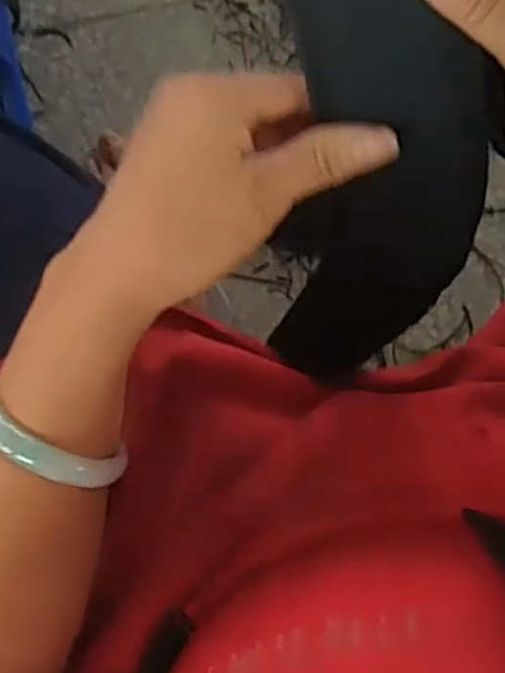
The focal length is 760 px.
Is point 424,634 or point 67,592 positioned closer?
point 424,634

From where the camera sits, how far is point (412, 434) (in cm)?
40.7

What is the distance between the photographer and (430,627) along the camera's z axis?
28.4 centimetres

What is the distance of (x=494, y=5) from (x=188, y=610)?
0.28 meters

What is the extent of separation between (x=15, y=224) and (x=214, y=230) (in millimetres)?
182

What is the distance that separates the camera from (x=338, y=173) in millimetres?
305

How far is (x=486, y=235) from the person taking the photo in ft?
2.63

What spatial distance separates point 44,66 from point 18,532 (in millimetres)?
650

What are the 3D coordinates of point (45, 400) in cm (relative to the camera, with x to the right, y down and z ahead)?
(-8.0, 2.5, 29.9)

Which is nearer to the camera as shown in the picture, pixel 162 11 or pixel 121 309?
pixel 121 309

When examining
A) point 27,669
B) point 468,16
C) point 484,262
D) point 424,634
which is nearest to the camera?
point 468,16

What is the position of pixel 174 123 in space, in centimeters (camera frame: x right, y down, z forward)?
(-2.9, -8.1, 29.1)

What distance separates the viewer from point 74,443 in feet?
1.03

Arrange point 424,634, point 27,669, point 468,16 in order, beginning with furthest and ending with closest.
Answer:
point 27,669 → point 424,634 → point 468,16

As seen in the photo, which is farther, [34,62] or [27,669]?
[34,62]

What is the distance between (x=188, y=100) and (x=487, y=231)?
581 millimetres

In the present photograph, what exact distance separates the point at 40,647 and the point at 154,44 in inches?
26.49

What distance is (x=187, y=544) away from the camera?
365 millimetres

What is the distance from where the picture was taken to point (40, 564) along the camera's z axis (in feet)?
1.09

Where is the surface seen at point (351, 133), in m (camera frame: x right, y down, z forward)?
(0.039, -0.079, 0.294)

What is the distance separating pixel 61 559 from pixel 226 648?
0.08 meters

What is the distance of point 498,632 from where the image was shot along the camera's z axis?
0.27 m

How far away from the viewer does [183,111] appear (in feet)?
0.95
